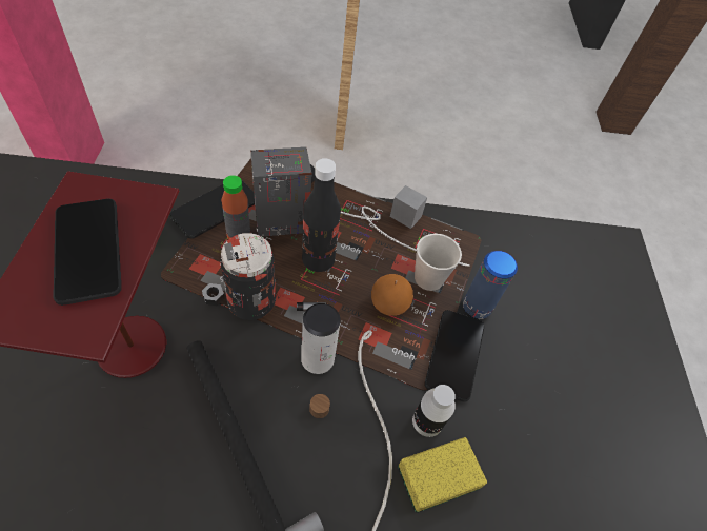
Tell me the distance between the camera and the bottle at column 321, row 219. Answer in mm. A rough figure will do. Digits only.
836
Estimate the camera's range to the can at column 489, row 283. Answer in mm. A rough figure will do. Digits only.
842
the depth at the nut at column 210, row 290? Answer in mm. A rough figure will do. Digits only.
896
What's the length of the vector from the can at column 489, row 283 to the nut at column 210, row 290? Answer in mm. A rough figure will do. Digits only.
460
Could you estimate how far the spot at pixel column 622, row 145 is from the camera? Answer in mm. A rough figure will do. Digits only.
2438
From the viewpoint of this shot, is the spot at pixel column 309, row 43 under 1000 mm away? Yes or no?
No.
